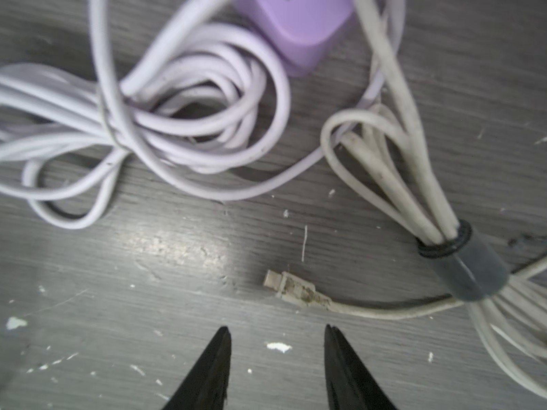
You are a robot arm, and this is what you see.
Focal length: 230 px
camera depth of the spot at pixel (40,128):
8.3 cm.
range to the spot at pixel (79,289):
11.6 cm.
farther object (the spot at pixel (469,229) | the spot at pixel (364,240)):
The spot at pixel (364,240).
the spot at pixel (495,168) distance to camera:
9.1 cm.
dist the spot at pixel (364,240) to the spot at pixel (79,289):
13.9 cm.
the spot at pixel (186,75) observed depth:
7.4 cm.
